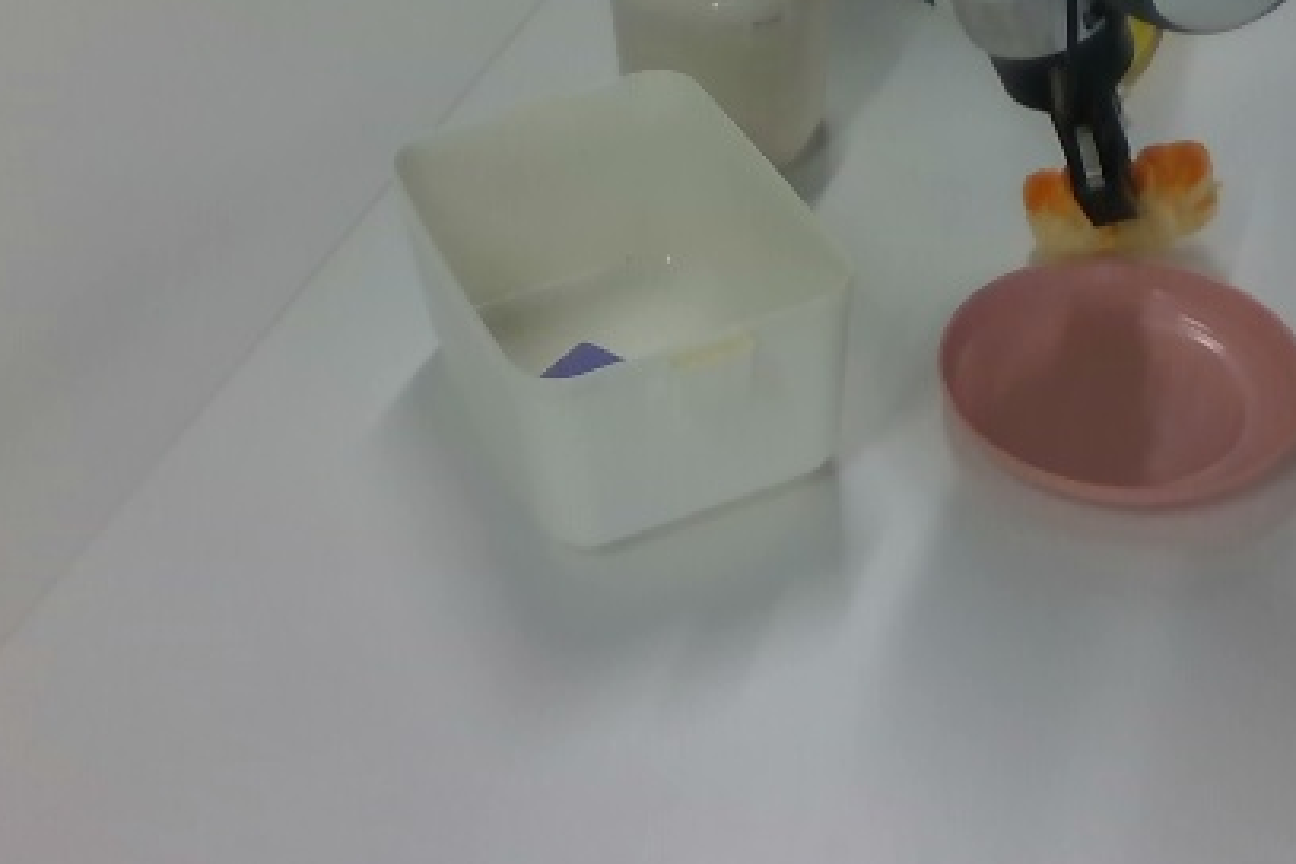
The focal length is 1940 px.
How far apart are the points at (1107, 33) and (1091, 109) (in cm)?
4.8
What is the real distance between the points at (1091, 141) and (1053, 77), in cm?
5.3
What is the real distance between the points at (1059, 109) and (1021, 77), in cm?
3.0
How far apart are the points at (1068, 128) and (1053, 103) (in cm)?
2.2
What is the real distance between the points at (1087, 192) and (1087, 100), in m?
0.053
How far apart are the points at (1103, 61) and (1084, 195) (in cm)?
7.8
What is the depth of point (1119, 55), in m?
1.018
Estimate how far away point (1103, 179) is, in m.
1.041
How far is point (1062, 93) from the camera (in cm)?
102.1
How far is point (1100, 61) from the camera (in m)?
1.009
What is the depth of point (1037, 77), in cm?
101.3
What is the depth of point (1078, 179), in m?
1.047
